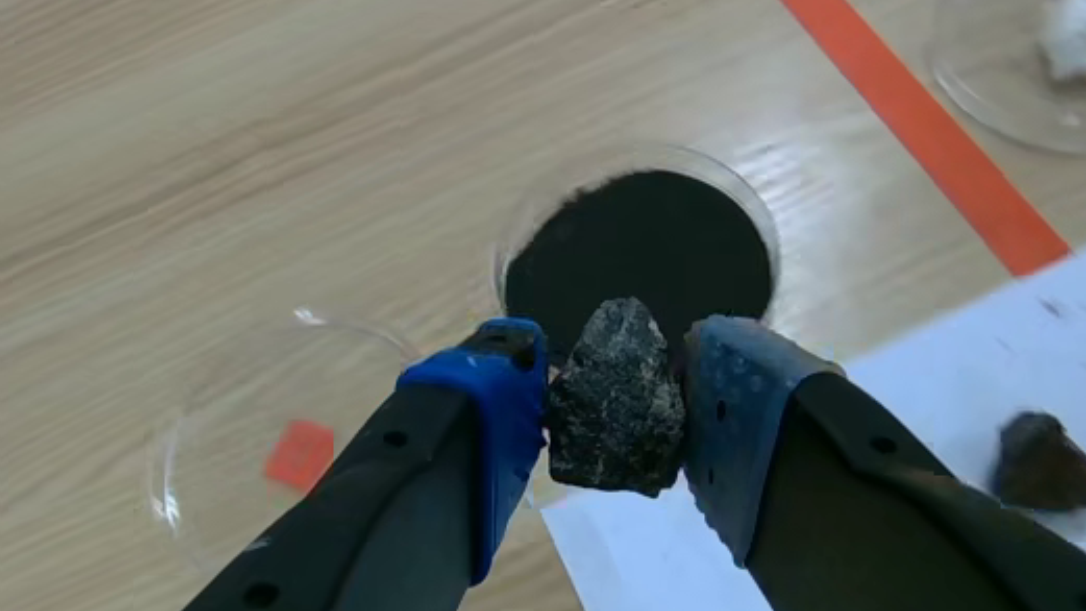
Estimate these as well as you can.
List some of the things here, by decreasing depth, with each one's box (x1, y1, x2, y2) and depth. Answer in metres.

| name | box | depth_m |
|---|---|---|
| black powder | [504, 171, 773, 365] | 0.260 |
| petri dish | [146, 309, 415, 573] | 0.259 |
| red square | [265, 419, 334, 492] | 0.252 |

